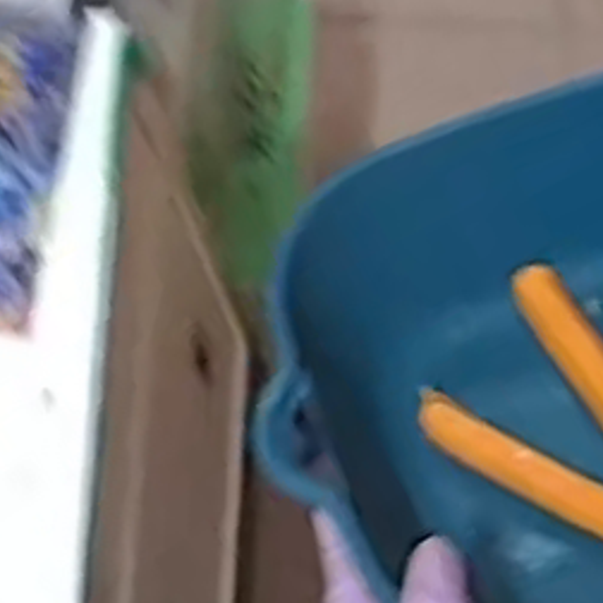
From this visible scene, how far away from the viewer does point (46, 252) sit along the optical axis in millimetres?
602

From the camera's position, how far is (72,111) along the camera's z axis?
0.61 meters

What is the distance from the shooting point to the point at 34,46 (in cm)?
61.9

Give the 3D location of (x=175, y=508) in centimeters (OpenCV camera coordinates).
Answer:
(-7.7, 12.8, 88.7)

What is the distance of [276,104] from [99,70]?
21.94 inches

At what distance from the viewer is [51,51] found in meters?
0.62

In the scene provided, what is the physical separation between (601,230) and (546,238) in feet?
0.08

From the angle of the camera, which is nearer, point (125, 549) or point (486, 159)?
point (486, 159)

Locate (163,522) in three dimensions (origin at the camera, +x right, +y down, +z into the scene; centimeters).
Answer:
(-8.4, 13.6, 88.1)

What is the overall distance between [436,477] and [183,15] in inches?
14.06

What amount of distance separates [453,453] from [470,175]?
0.12m

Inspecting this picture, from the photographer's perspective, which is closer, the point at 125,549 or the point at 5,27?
the point at 5,27

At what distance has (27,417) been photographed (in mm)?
586

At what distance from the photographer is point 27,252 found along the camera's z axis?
1.978 ft

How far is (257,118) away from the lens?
3.795 ft

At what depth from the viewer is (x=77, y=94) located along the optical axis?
61.5cm

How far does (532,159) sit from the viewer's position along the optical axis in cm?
60.4

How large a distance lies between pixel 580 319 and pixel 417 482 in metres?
0.10

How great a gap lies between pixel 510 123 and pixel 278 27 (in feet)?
1.97

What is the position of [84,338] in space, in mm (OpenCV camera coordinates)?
(-90, 15, 596)

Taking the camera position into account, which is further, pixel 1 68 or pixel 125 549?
pixel 125 549
